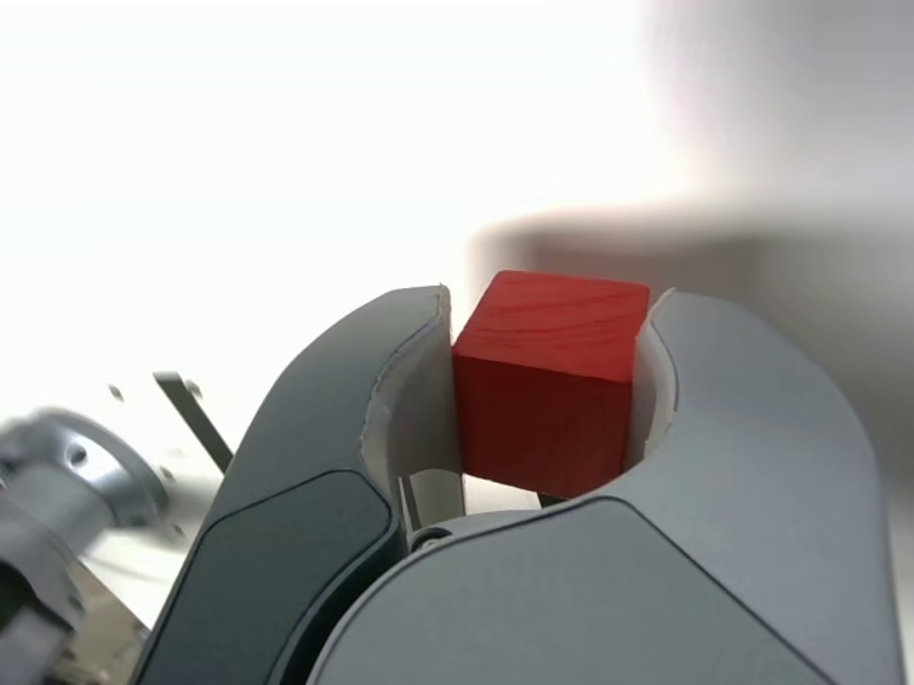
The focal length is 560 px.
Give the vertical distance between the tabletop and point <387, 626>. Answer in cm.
about 13.3 cm
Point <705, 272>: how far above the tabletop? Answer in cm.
about 0.0 cm
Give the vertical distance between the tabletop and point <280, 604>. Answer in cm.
about 13.2 cm
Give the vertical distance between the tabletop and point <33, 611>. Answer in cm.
about 8.6 cm
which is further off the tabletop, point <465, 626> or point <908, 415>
point <465, 626>
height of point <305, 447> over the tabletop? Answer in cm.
about 11.1 cm
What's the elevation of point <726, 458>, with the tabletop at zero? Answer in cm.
about 10.3 cm
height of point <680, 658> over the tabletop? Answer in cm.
about 12.8 cm
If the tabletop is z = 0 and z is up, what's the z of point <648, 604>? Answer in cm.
about 12.4 cm
